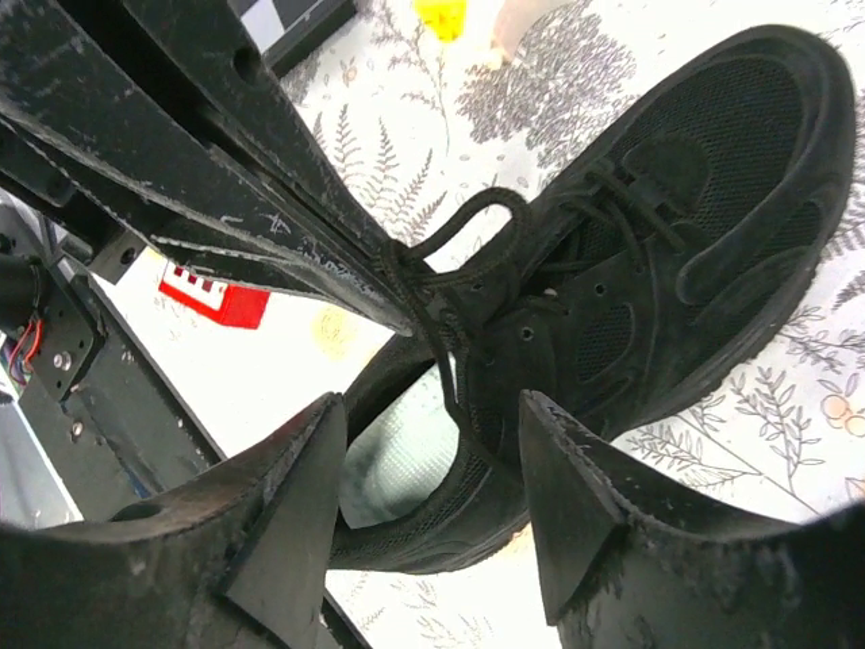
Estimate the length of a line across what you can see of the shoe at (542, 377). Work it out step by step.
True span ≈ 24.5 cm
Edges: (349, 568), (849, 75)
Span in the image = sqrt((849 - 349)^2 + (568 - 75)^2) = 702 px
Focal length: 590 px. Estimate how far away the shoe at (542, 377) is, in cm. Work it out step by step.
Distance from the camera = focal length * true span / span in the image = 590 * 24.5 / 702 = 20.6 cm
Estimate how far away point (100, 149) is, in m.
0.118
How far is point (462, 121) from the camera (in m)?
0.323
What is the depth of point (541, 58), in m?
0.305
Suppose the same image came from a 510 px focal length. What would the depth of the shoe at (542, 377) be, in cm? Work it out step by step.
Distance from the camera = focal length * true span / span in the image = 510 * 24.5 / 702 = 17.8 cm
